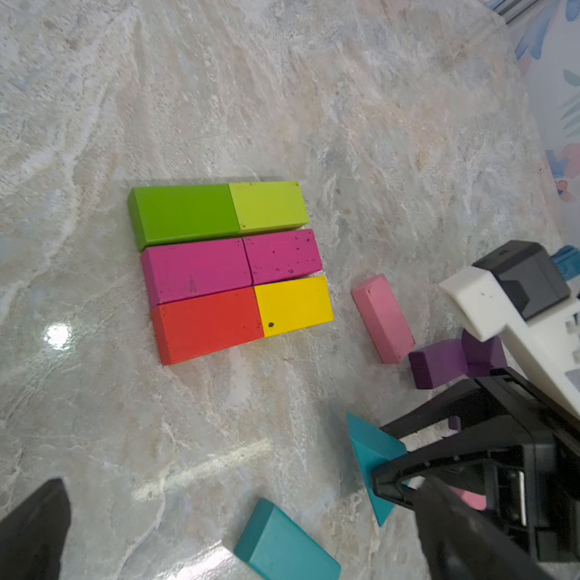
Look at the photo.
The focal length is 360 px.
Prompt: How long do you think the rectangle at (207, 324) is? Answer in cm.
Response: 6.1 centimetres

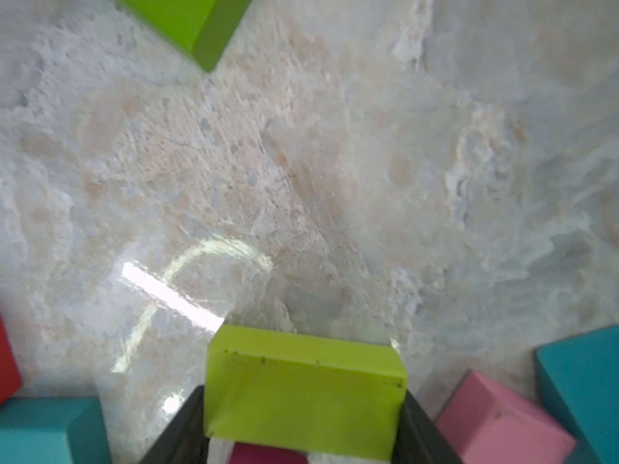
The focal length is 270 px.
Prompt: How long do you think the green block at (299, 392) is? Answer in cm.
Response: 5.8 centimetres

